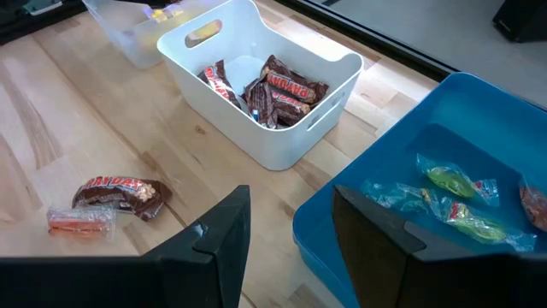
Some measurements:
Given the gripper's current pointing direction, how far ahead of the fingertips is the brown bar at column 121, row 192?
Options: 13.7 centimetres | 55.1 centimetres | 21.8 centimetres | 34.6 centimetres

13.7 centimetres

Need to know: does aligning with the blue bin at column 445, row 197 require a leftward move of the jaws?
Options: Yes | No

No

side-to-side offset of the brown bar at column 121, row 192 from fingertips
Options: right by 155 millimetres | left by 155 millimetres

left by 155 millimetres

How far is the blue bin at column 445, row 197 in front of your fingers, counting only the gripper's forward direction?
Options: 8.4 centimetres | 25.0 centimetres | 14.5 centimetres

14.5 centimetres

